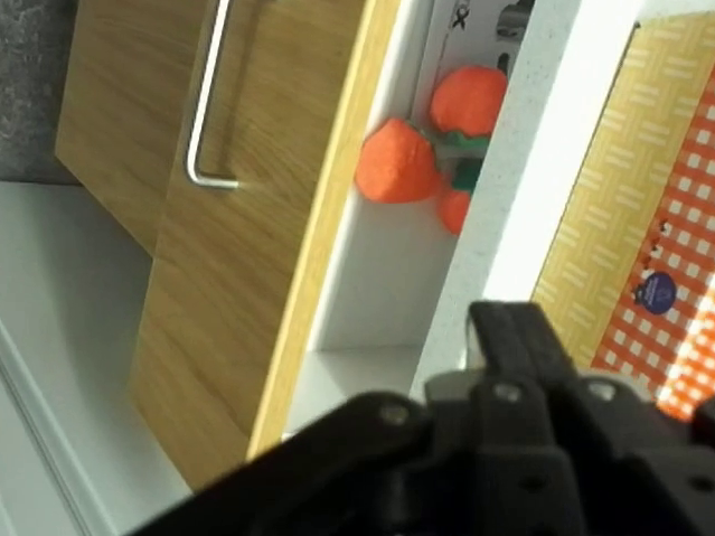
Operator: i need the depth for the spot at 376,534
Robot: I'd estimate 126 millimetres.
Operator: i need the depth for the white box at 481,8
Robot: I'd estimate 552 millimetres.
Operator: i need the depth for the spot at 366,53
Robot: I'd estimate 365 millimetres.
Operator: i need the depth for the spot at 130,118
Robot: I'd estimate 856 millimetres.
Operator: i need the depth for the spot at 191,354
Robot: I'd estimate 475 millimetres.
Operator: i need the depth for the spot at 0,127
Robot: I'd estimate 1109 millimetres.
